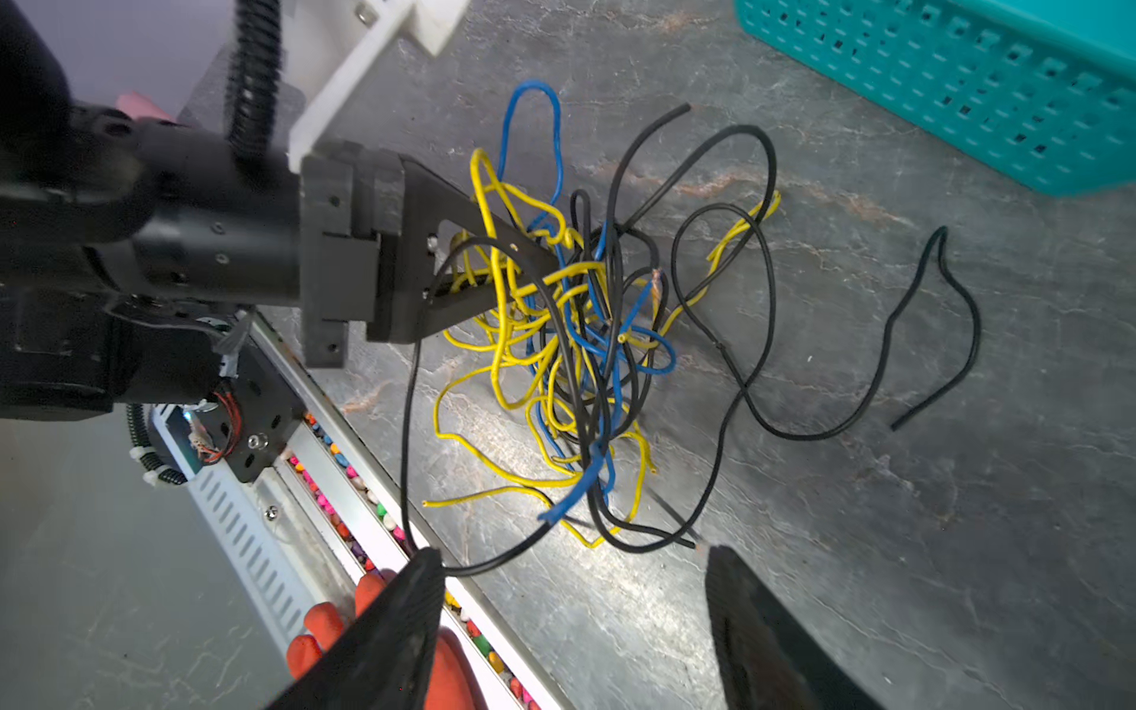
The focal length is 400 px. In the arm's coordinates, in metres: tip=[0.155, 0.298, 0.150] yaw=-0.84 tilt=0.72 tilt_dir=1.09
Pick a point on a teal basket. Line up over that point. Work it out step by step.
Teal basket: at (1012, 77)
Spot straight below the gripper: (640, 487)
Error right in the picture ~ 0.150 m
Error up in the picture ~ 0.148 m
Picture right, in the arm's axes = (cos(yaw), sin(yaw)) = (cos(-0.84), sin(-0.84)) = (0.667, -0.745)
Picture up, in the arm's axes = (-sin(yaw), cos(yaw)) = (0.745, 0.667)
Move = error right * picture right + error up * picture up = 0.150 * (0.667, -0.745) + 0.148 * (0.745, 0.667) = (0.210, -0.013) m
Goal = tip + move = (0.155, 0.298) + (0.210, -0.013) = (0.365, 0.285) m
Length of the move = sqrt(0.210**2 + (-0.013)**2) = 0.210 m
Lined up already (within 0.02 m)? 0.210 >= 0.02, so no
